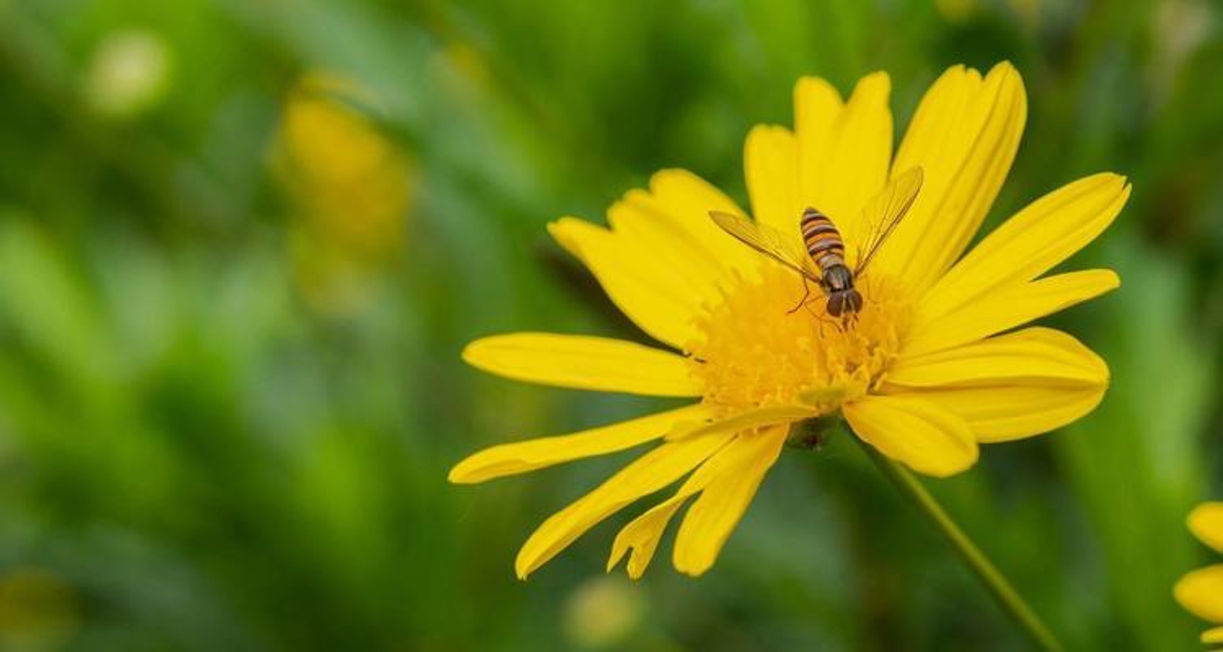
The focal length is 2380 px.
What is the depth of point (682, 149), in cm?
21.4
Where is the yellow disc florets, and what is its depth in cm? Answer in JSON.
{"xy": [794, 344], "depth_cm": 16.3}
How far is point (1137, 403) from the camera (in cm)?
18.1
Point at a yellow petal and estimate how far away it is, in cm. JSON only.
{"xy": [569, 447], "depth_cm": 14.6}
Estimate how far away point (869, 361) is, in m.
0.153
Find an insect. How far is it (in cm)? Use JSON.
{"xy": [830, 243], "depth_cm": 15.3}
